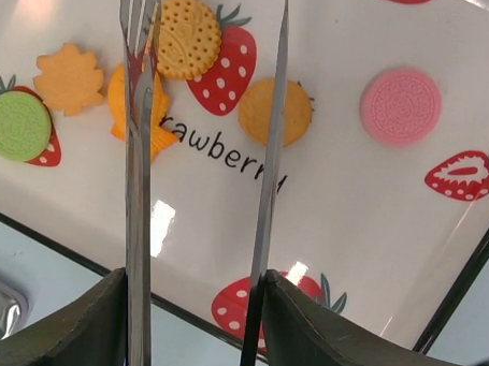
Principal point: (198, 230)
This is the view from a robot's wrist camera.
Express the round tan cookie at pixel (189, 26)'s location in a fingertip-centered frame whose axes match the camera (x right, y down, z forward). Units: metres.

(-0.004, -0.138, 0.098)

